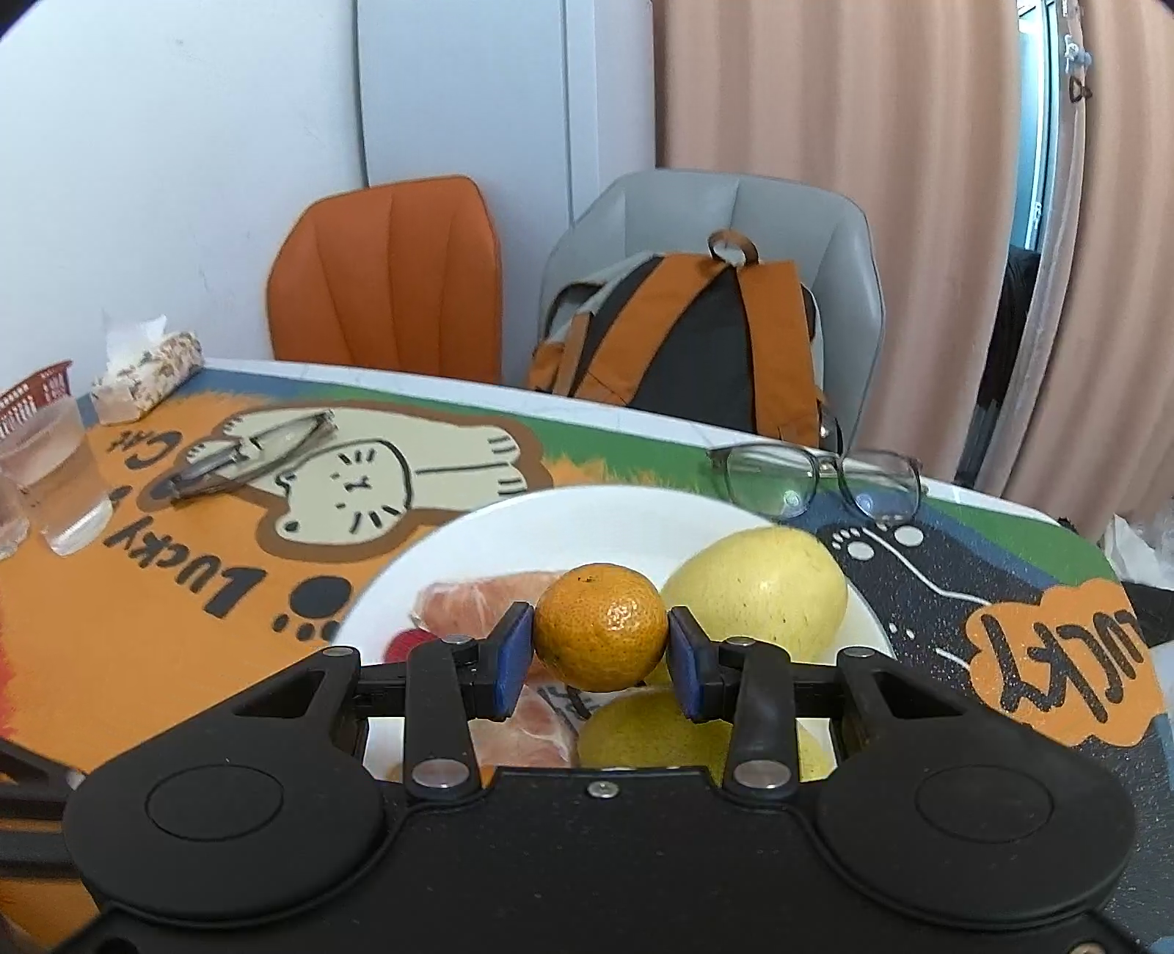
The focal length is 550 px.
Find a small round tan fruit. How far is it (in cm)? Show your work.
Position in the image: (601, 621)
Endpoints: (534, 627), (667, 627)
Size in the image = 667 - 534 = 133 px
Physical size ≈ 3.3 cm
Depth = focal length × physical size / size in the image = 550 × 3.3 / 133 = 13.6 cm
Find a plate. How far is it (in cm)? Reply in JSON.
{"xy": [564, 528], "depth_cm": 24.4}
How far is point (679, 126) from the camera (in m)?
1.116
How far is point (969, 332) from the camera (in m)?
1.098
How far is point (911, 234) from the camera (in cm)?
105.2
